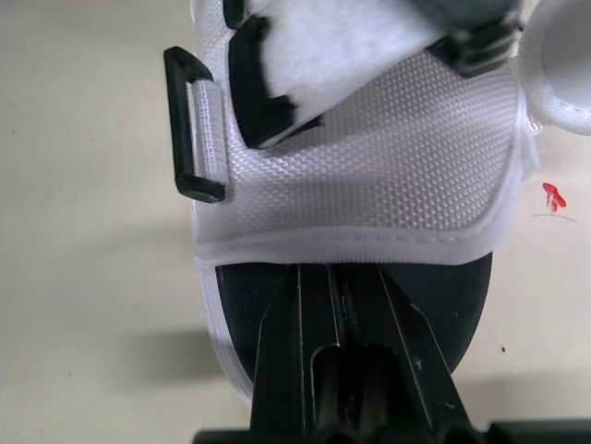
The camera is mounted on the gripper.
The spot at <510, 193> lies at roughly 0.094 m from the camera.
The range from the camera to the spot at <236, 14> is 0.087 m.
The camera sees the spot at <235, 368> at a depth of 0.104 m.
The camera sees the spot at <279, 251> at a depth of 0.084 m.
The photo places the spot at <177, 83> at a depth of 0.080 m.
